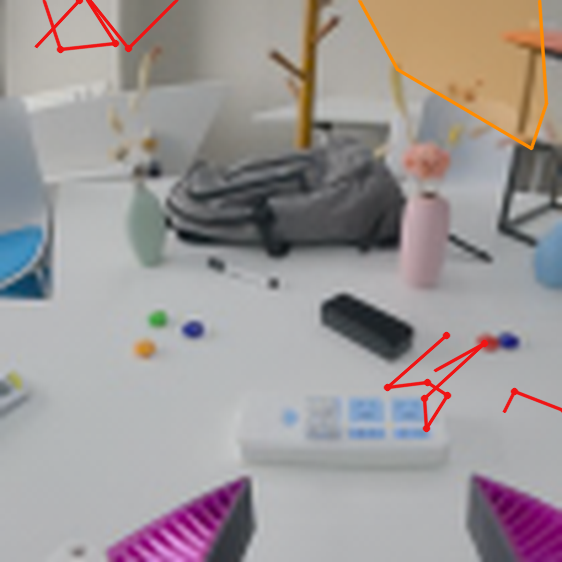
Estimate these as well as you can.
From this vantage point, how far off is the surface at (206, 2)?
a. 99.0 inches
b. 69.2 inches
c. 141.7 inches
a
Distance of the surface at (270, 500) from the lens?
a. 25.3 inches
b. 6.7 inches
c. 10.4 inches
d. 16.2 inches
d
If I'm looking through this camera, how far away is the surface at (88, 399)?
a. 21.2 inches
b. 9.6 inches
a
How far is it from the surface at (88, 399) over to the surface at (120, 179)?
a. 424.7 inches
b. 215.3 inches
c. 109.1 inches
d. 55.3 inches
d
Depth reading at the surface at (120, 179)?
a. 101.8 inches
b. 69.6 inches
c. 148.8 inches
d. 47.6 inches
b
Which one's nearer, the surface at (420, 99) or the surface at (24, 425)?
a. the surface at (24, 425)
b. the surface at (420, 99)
a
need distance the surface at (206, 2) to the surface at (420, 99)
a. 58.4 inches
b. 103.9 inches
a
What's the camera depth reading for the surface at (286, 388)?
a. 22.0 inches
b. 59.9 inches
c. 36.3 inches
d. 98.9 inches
a
